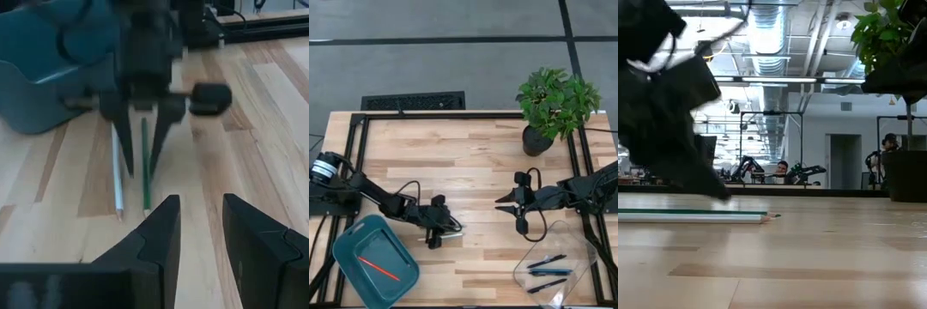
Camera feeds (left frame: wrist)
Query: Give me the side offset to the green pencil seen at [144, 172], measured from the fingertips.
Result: It's 4.7 centimetres to the left.
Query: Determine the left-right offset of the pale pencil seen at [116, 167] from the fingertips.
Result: 8.2 centimetres to the left, roughly.
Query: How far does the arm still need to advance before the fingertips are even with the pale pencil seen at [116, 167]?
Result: It's 21.3 centimetres.
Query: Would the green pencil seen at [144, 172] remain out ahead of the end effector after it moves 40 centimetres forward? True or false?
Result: False.
